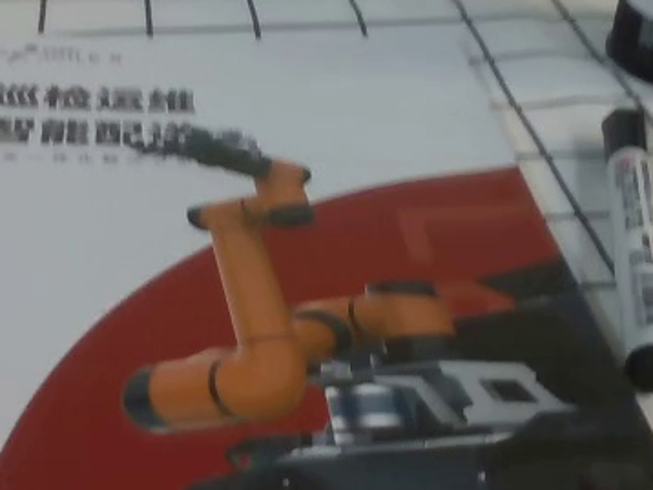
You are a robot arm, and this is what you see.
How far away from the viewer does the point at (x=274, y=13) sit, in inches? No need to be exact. It's 20 in away.
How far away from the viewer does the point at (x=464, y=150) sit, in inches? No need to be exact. It's 16 in away.
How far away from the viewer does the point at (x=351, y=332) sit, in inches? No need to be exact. It's 13 in away.
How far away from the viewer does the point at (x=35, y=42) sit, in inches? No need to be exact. It's 18 in away.
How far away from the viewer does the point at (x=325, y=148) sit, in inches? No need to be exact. It's 16 in away.
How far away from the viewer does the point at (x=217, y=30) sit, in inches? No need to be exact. It's 20 in away.
